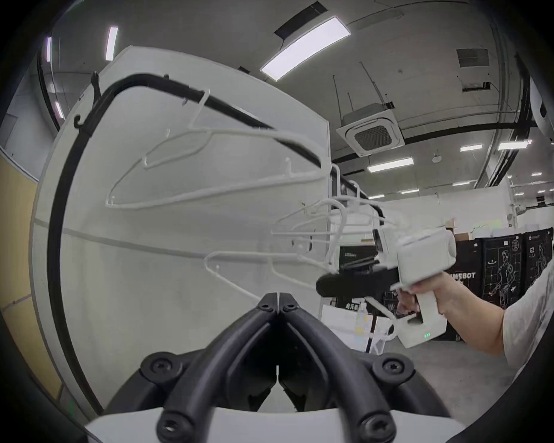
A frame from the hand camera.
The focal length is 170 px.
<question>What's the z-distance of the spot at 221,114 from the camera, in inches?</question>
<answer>Estimated at 20.8 inches.</answer>
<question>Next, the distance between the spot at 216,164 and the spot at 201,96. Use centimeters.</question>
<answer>Estimated: 30.2 centimeters.</answer>
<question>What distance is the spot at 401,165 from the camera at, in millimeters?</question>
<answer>The depth is 3331 millimeters.</answer>
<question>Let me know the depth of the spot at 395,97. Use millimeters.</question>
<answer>Its depth is about 2593 millimeters.</answer>
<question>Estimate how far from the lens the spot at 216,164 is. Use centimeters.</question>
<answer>Depth: 51.0 centimeters.</answer>
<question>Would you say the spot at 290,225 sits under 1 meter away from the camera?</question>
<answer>Yes.</answer>
